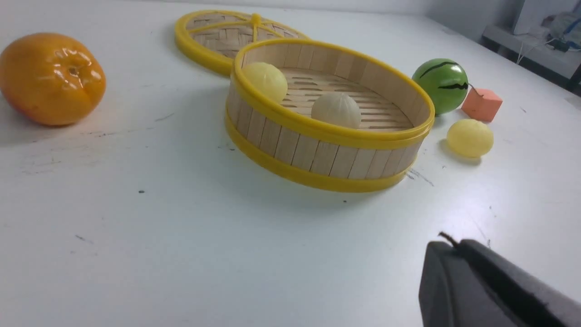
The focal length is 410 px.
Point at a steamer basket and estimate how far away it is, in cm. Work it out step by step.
Location: (336, 158)
Edge pixels: (229, 90), (421, 142)
Apparent size = √((421 - 229)² + (142 - 90)²) = 199 px
Physical size ≈ 19.6 cm
Depth = focal length · physical size / apparent size = 410 · 19.6 / 199 = 40.4 cm
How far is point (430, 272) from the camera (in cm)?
11.0
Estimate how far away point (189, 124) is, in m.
0.425
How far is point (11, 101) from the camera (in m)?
0.337
